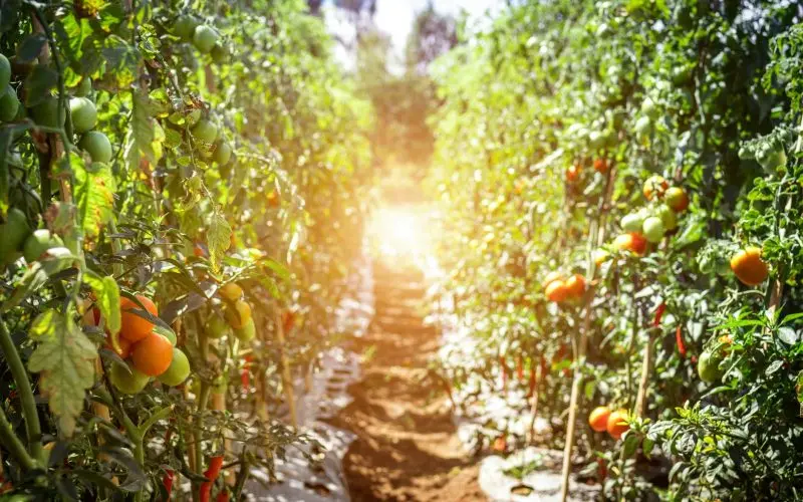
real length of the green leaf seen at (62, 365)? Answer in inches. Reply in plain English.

Around 6in, longest side.

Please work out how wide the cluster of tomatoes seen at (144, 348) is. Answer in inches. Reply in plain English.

Around 5in, I'd say.

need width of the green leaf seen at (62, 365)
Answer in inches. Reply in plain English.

About 3in.

